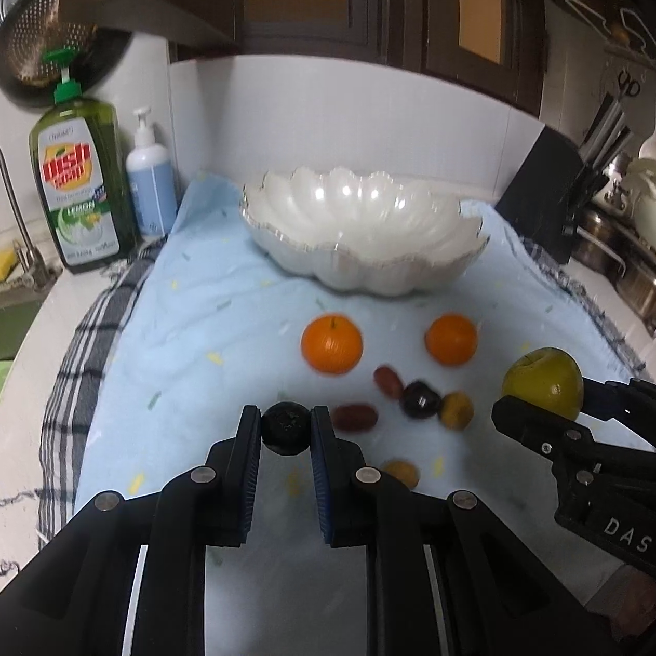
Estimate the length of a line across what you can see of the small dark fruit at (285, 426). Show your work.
True span ≈ 2.2 cm
Edges: (285, 401), (285, 456)
Span in the image = 456 - 401 = 55 px
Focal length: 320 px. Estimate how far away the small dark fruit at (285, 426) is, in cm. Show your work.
Distance = focal length * true span / span in the image = 320 * 2.2 / 55 = 12.8 cm
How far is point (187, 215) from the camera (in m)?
0.40
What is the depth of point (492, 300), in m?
0.30
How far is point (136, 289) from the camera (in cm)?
30.4
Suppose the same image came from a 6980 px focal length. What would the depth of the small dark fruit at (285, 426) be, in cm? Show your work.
Distance = focal length * true span / span in the image = 6980 * 2.2 / 55 = 279.2 cm
